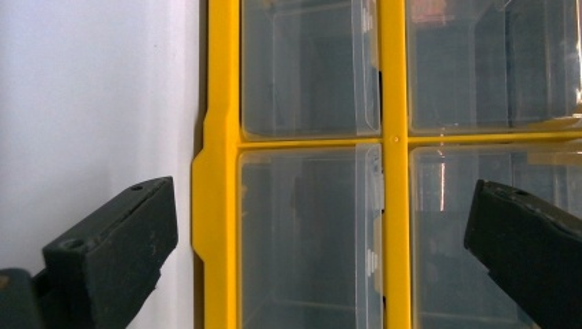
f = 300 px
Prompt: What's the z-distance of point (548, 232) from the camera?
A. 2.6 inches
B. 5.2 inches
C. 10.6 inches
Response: A.

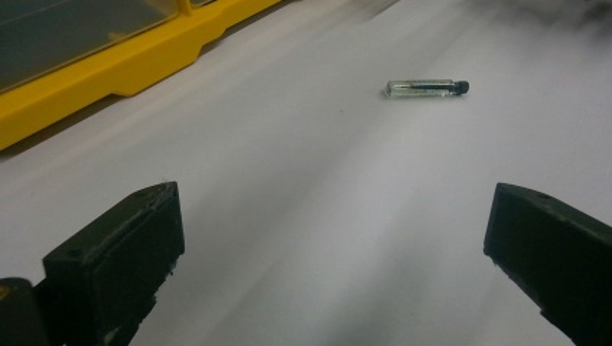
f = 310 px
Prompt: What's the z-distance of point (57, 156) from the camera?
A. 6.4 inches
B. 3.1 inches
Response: A.

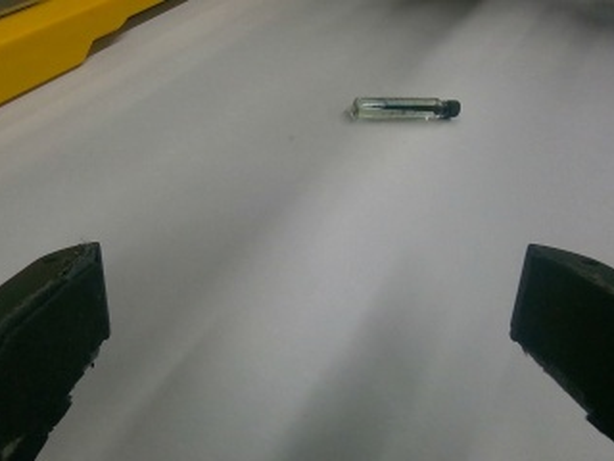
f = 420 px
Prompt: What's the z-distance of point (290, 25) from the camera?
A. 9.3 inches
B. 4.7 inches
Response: A.

